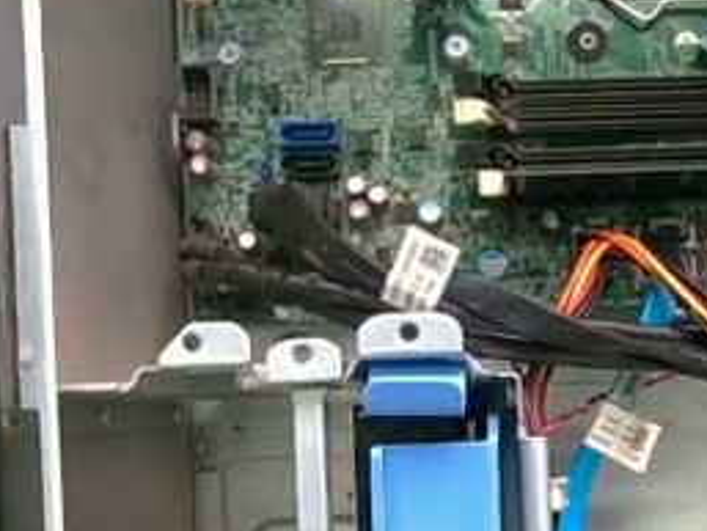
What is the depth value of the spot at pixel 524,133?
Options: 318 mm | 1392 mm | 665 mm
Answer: 318 mm
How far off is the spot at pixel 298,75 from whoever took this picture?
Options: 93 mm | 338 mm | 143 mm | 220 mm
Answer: 338 mm
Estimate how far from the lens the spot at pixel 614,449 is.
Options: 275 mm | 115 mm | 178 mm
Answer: 275 mm
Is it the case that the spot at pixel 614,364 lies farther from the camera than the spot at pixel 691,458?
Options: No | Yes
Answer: No
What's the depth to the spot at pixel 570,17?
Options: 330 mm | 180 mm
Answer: 330 mm
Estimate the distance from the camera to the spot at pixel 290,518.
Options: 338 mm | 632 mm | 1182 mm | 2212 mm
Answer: 338 mm
